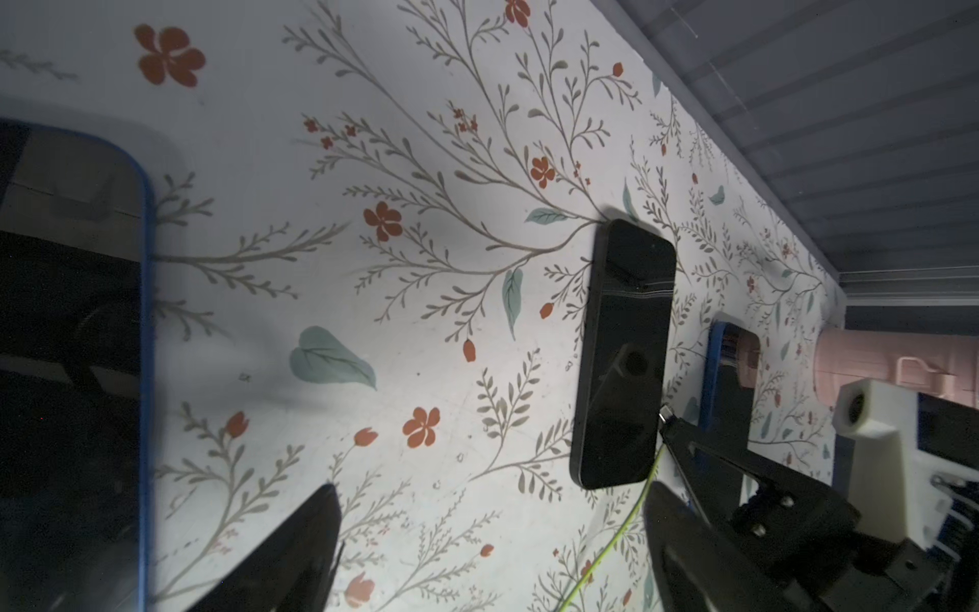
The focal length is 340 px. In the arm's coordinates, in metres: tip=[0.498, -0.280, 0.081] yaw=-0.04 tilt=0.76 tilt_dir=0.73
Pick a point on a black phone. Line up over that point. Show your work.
Black phone: pixel (634, 271)
Spot straight below the gripper: (409, 439)
Offset right in the image ~ 0.139 m
Offset up in the image ~ 0.075 m
Image right, in the arm's axes = (cos(yaw), sin(yaw)) = (cos(-0.04), sin(-0.04)) = (0.999, -0.040)
Image up, in the arm's axes = (-sin(yaw), cos(yaw)) = (0.040, 0.999)
Move = offset right * image right + offset up * image up = 0.139 * (0.999, -0.040) + 0.075 * (0.040, 0.999) = (0.142, 0.069) m
Goal = tip + move = (0.498, -0.280) + (0.142, 0.069) = (0.640, -0.211) m
Distance to move = sqrt(0.142**2 + 0.069**2) = 0.158 m
Already lined up (within 0.02 m)? 0.158 >= 0.02, so no
